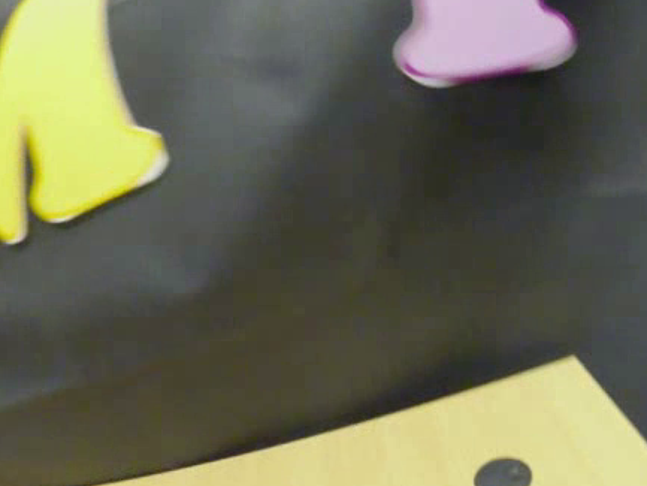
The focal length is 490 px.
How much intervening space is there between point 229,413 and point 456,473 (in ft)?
0.86

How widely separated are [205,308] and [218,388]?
0.356ft

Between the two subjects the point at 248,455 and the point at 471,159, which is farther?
the point at 248,455

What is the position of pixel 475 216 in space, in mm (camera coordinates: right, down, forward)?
(139, -31, 429)

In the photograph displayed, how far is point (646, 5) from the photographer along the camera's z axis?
1.125ft

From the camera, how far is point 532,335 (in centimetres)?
47.7

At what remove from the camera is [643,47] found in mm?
359

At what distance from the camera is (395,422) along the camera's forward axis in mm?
482

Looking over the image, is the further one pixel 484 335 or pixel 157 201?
pixel 484 335

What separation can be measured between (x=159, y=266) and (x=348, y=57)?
0.26 m

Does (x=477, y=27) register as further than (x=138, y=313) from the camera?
No

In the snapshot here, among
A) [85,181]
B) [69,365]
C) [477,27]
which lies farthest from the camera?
[69,365]

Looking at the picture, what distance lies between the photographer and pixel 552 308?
1.522ft

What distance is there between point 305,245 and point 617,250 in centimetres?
31.9

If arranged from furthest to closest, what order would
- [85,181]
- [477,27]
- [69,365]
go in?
[69,365]
[85,181]
[477,27]

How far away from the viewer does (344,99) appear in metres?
0.39

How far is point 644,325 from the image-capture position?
0.45m

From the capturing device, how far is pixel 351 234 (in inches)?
16.90

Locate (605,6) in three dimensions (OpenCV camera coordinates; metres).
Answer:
(0.233, -0.277, 0.351)

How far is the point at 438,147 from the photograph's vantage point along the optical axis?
0.41 meters

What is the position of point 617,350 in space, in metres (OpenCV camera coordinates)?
(0.343, 0.136, 0.470)

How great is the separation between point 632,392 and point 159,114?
63.1 centimetres

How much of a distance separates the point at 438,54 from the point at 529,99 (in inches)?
3.74
